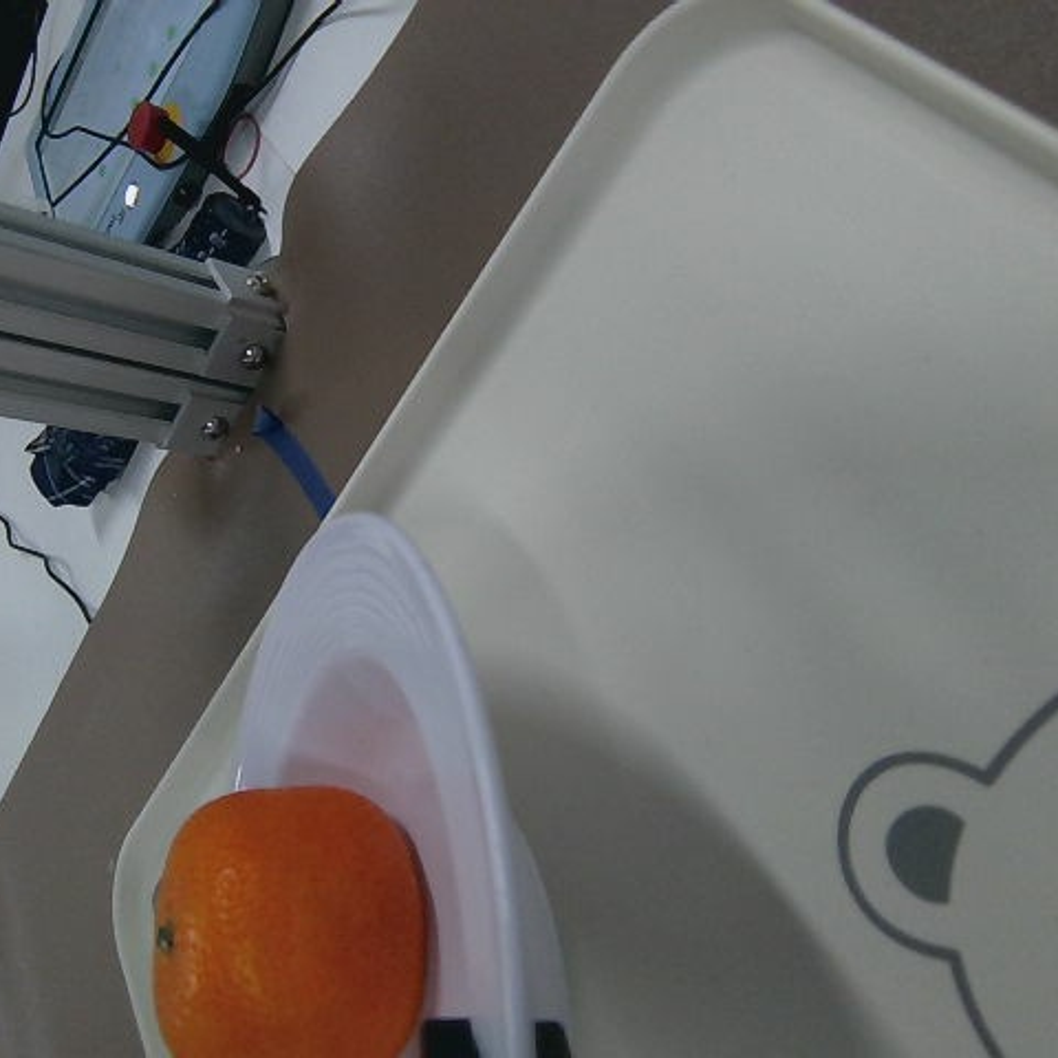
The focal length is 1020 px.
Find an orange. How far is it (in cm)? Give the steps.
Position in the image: (289, 898)
Endpoints: (155, 922), (426, 922)
Apparent span = 426 - 155 = 271 px
Actual span ≈ 5.0 cm
Depth = focal length · actual span / apparent span = 1020 · 5.0 / 271 = 18.8 cm
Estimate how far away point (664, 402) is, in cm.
24.0
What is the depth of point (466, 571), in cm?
28.6
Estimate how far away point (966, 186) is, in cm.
19.4
